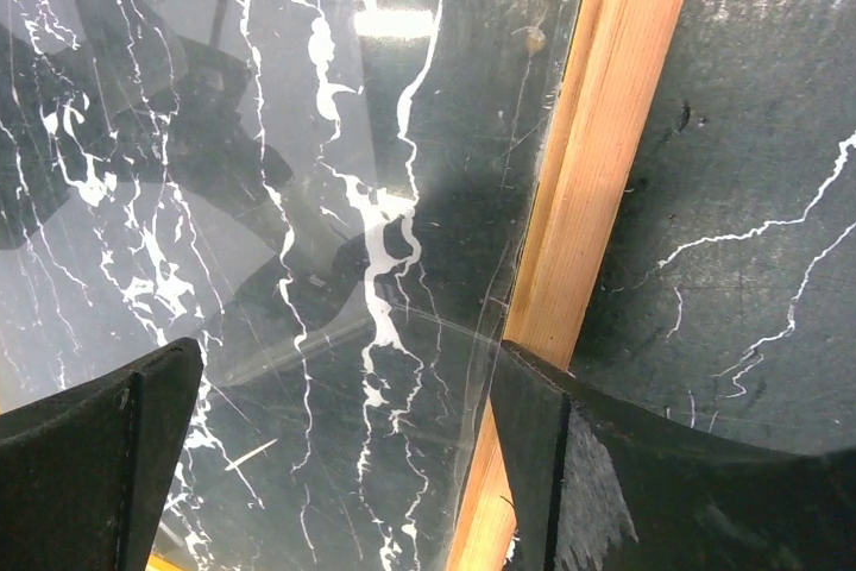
Q1. How far in front of the tool tip does the pane at (256, 238) sit along the tool axis, ignoring sideways offset? Reply in plain English.
A1. It's 5.6 cm.

Q2. Gripper pointing at the pane at (256, 238) with under 2.4 cm of offset from its axis? Return a boolean.
A2. false

